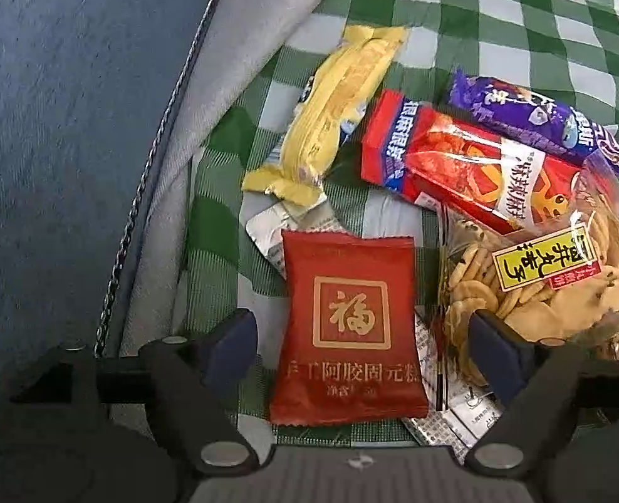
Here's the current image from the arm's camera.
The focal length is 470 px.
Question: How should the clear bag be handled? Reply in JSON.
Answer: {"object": "clear bag", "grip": "gentle", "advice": "Hold it by the plastic edge and avoid squeezing, so the contents don't break."}

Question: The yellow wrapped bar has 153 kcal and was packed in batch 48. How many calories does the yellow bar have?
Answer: The yellow bar has 153 kcal.

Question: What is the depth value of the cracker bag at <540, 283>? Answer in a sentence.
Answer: The cracker bag at <540, 283> has a depth from the camera of 149 millimeters.

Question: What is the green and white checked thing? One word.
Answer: Cloth

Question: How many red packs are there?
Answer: There are two red packs.

